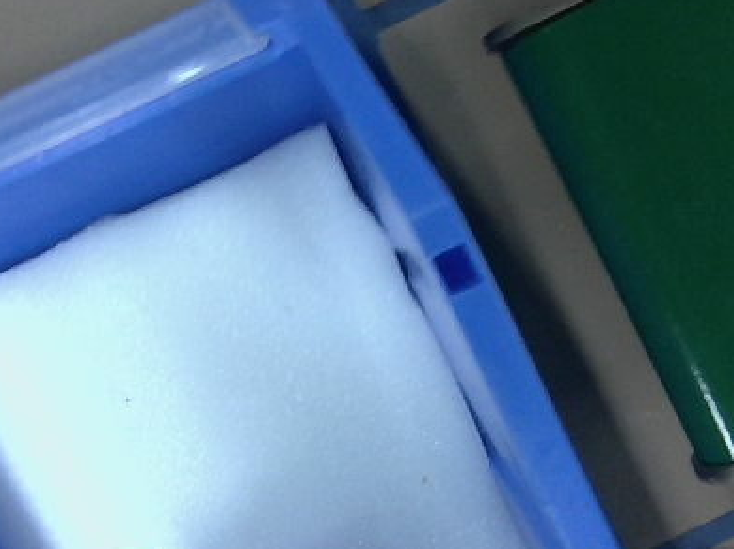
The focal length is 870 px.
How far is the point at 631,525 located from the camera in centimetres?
32.1

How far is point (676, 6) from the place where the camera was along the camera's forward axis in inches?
9.74

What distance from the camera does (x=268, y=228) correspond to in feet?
0.91

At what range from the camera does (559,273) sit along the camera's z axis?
1.015 ft

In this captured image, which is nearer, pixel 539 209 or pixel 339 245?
pixel 339 245

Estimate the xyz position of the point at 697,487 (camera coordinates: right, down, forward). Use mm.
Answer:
(120, 78, 320)

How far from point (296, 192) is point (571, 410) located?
127mm

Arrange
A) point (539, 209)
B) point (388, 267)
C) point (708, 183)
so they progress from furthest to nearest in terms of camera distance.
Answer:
point (539, 209) > point (388, 267) > point (708, 183)

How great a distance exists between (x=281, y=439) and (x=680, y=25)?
0.17 m

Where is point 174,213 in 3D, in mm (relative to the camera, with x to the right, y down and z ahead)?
(-61, -19, 274)

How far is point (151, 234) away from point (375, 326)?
7.7 cm

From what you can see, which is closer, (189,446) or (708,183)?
(708,183)

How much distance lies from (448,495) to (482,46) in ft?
0.50

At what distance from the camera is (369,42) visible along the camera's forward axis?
297mm

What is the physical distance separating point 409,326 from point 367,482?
5.3cm

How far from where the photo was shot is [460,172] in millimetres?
304

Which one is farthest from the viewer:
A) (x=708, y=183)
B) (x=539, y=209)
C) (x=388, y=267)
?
(x=539, y=209)

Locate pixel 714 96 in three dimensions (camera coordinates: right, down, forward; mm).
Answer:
(99, -51, 250)

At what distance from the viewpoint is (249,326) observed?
279mm

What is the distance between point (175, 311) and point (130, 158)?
5.1cm

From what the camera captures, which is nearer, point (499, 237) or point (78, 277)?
point (78, 277)

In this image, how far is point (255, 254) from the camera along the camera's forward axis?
27.7 cm

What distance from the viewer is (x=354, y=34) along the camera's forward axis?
0.30 meters
